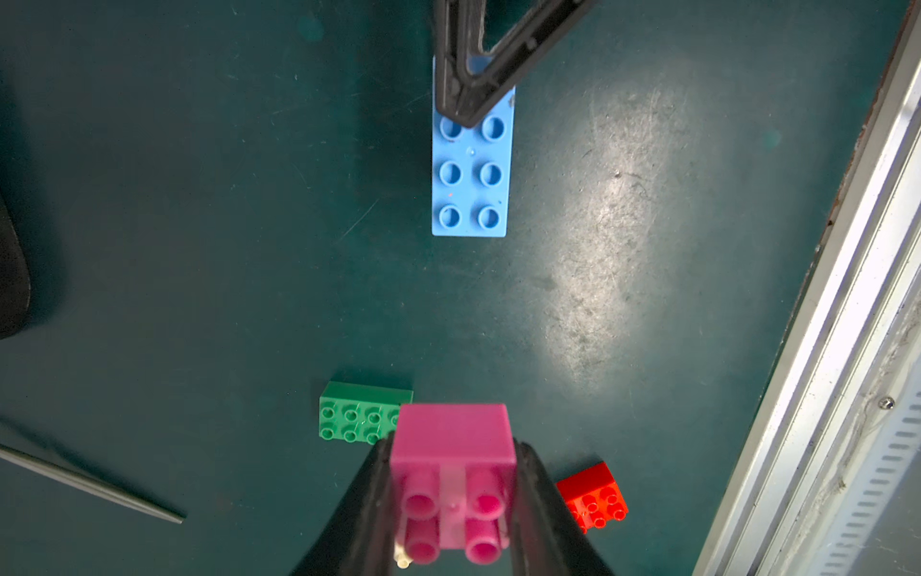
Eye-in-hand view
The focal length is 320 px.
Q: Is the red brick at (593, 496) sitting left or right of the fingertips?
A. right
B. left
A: A. right
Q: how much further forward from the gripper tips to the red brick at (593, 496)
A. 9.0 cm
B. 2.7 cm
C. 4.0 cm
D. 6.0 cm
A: A. 9.0 cm
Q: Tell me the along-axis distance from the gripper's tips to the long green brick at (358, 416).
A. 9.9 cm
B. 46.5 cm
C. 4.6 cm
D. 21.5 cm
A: A. 9.9 cm
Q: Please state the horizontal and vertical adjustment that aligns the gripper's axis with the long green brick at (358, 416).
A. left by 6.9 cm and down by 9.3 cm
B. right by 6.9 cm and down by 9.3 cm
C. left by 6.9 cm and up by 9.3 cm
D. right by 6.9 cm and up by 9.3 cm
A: A. left by 6.9 cm and down by 9.3 cm
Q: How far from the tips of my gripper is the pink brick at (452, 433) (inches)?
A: 0.6 in
